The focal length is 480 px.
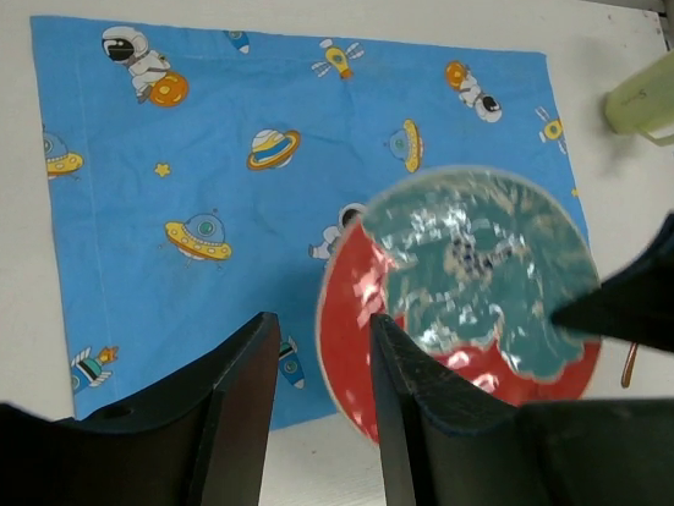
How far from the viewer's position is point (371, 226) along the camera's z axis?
0.32 m

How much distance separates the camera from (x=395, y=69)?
0.51 m

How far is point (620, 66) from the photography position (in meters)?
0.66

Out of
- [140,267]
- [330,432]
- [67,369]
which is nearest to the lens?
[67,369]

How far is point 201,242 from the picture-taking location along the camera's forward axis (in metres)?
0.40

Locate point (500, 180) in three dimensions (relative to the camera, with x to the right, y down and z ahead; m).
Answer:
(0.116, -0.052, 0.340)

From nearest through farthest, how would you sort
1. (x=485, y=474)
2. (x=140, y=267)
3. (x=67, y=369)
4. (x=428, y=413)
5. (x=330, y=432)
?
(x=485, y=474) → (x=428, y=413) → (x=67, y=369) → (x=140, y=267) → (x=330, y=432)

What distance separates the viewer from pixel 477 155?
1.741 feet

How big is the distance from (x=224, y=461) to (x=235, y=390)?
1.3 cm

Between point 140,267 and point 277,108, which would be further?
point 277,108

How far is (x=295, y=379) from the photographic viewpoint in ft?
1.33

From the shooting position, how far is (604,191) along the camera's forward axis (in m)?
0.60

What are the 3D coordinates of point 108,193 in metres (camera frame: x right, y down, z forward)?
(-0.181, -0.047, 0.379)

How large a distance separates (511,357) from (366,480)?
175 millimetres

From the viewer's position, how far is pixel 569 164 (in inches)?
23.04

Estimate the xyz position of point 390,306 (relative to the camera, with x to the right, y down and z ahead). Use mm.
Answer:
(36, 36, 323)

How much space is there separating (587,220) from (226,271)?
0.44m

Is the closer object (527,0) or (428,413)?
(428,413)

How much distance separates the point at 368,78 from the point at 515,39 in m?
0.23

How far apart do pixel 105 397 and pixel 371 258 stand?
22.3 centimetres

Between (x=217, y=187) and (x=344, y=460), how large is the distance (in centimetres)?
26.0

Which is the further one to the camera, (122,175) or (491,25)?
(491,25)

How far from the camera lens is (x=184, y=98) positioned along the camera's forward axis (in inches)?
16.44
